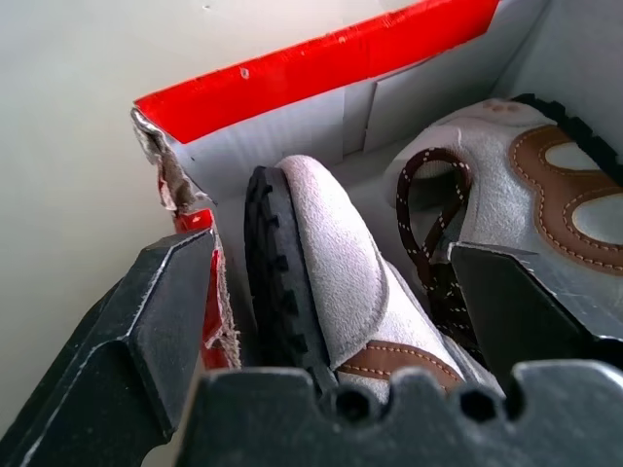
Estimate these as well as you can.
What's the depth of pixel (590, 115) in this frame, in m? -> It's about 0.130 metres away.
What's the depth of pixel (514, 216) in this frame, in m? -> It's about 0.119 metres away.
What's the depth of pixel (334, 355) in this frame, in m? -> It's about 0.103 metres away.
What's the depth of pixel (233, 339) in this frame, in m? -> It's about 0.096 metres away.
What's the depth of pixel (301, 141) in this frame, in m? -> It's about 0.158 metres away.
